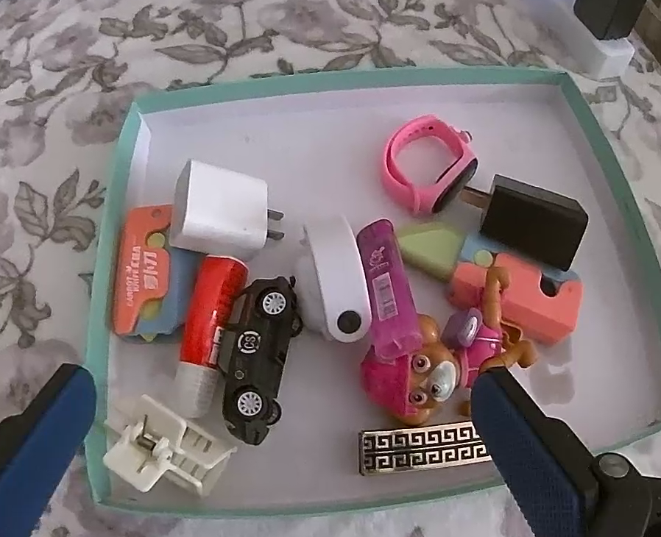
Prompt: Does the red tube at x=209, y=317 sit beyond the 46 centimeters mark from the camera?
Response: no

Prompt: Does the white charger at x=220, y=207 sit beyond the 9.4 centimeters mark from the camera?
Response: yes

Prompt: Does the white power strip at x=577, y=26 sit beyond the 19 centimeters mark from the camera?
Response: yes

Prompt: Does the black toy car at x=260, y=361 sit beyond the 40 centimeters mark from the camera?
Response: no

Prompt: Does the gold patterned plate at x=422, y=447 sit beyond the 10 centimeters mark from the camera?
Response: yes

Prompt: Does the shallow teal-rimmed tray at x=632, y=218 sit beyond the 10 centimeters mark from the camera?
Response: yes

